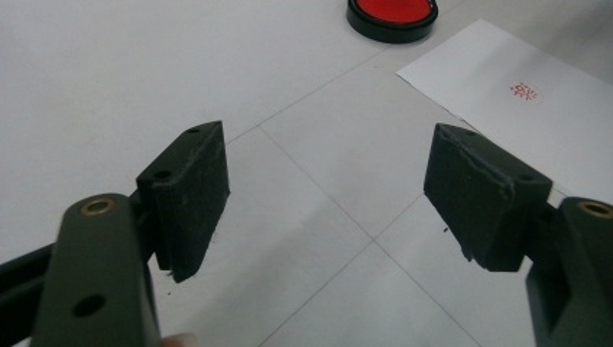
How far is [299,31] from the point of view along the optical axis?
23.2 cm

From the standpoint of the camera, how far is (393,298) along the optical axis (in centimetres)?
13.1

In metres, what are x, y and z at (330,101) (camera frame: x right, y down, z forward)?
(0.016, -0.044, 0.194)

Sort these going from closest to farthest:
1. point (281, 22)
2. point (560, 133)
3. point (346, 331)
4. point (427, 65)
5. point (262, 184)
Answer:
1. point (346, 331)
2. point (262, 184)
3. point (560, 133)
4. point (427, 65)
5. point (281, 22)

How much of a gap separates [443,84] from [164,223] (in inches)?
7.74

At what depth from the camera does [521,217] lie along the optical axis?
65mm

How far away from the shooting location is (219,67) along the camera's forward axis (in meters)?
0.207

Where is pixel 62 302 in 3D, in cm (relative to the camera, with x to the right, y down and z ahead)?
(-3.7, 2.0, 4.7)

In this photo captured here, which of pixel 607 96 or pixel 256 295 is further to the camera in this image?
pixel 607 96

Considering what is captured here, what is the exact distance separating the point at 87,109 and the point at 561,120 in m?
0.288

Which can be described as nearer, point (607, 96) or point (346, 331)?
point (346, 331)

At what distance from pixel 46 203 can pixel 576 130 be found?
0.295 metres

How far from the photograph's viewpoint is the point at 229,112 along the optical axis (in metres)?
0.186

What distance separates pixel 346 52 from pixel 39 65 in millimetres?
201

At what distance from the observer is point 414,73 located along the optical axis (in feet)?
0.695

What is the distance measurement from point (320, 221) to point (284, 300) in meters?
0.039

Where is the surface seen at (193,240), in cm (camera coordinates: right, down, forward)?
(-2.8, 1.7, 7.8)

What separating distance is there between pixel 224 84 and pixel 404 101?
11.4 cm

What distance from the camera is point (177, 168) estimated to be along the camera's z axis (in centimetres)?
7.5

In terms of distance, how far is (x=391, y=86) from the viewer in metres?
0.204

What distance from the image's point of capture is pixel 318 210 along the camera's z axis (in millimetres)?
153

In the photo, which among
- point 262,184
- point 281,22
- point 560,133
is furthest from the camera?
point 281,22

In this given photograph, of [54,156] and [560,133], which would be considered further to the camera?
[560,133]
